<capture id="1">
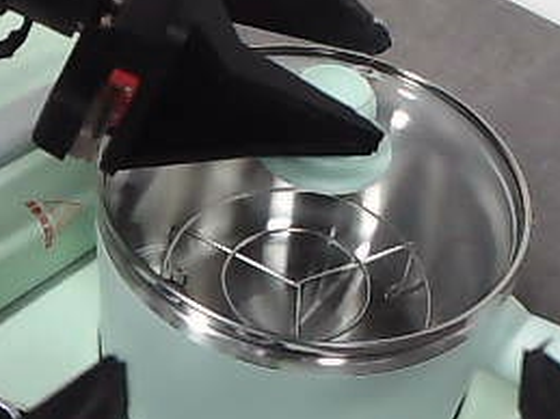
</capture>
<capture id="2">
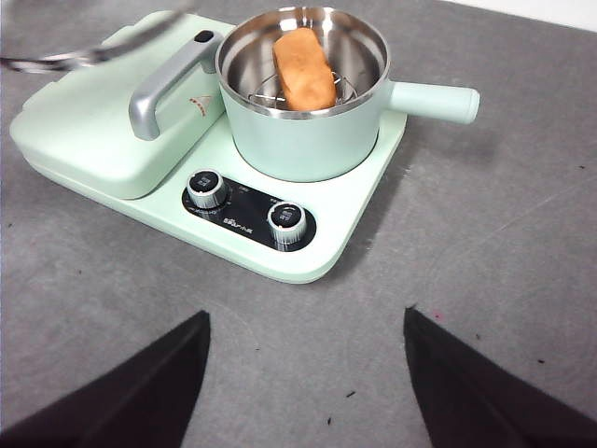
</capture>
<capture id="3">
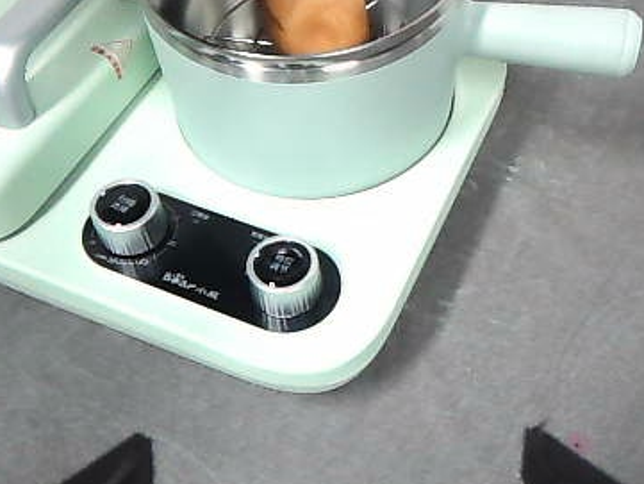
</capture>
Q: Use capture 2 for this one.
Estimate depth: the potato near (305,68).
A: about 14.8 in
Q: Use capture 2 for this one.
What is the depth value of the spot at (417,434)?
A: about 13.0 in
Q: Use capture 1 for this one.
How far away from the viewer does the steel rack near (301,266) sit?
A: about 16.3 in
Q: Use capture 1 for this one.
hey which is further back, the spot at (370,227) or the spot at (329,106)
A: the spot at (370,227)
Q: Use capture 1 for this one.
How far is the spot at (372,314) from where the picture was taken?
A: about 15.7 in
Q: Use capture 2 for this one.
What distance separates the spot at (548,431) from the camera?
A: about 2.6 in
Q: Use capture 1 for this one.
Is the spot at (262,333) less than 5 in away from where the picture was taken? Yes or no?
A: no
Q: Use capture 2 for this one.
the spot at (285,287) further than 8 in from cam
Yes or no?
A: yes
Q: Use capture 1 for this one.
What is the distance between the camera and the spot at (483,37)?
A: about 27.5 in
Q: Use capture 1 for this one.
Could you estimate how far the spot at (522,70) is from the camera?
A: about 26.5 in
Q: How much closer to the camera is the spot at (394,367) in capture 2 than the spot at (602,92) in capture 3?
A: 6.3 in
